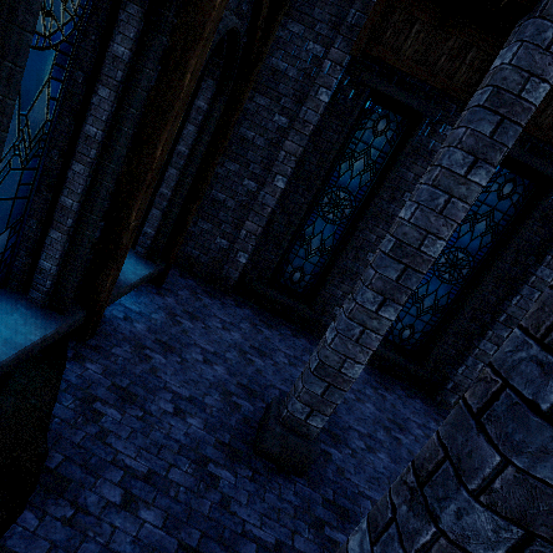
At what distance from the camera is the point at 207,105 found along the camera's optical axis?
6.61 metres

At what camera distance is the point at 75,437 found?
3877 millimetres

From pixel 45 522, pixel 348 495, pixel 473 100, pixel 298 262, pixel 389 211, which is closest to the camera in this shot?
pixel 45 522

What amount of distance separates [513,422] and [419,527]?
0.61 m

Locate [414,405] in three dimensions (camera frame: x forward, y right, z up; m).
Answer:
(9.23, 3.02, -2.90)

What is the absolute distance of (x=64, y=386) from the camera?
4400 mm

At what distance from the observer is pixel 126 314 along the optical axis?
21.4 feet

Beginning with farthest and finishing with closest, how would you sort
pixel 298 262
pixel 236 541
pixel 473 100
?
pixel 298 262
pixel 473 100
pixel 236 541

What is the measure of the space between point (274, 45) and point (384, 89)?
95.7 inches

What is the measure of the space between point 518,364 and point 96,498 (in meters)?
3.55

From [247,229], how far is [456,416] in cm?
775

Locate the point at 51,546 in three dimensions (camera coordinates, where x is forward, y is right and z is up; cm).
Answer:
(291, -177, -211)

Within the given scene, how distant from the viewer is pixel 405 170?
29.6ft

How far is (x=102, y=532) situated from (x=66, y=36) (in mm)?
4362

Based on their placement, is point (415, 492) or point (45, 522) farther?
point (45, 522)

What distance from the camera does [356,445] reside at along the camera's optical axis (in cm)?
651

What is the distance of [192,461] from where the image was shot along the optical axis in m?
4.42

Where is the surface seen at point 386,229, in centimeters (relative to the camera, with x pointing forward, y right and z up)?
(934, 243, 105)

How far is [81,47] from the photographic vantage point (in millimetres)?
3677

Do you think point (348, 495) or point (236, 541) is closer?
point (236, 541)

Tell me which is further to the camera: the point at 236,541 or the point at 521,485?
the point at 236,541

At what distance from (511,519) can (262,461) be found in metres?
3.88

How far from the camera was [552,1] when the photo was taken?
3.82 meters
